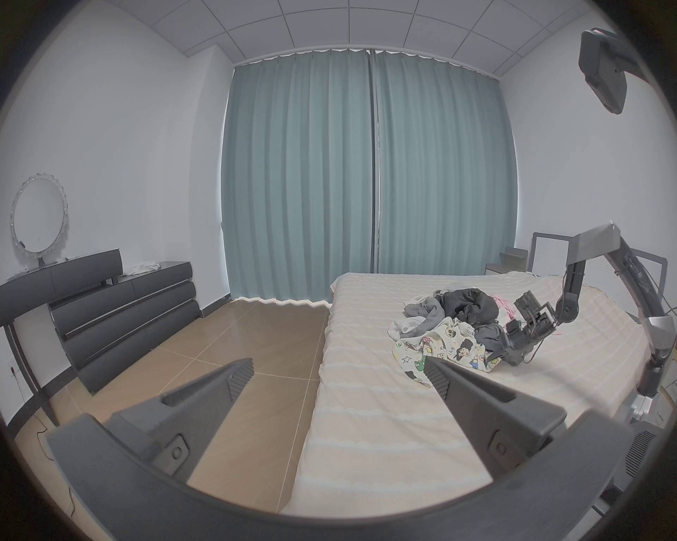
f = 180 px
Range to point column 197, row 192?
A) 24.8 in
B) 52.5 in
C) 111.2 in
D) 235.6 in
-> B
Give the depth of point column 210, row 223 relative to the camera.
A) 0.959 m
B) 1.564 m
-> B
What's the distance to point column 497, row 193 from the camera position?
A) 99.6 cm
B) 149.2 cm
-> B
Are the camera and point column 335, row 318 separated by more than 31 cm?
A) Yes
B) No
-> A
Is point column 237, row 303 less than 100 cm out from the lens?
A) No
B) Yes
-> A
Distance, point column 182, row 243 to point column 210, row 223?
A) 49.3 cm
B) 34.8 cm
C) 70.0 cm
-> B
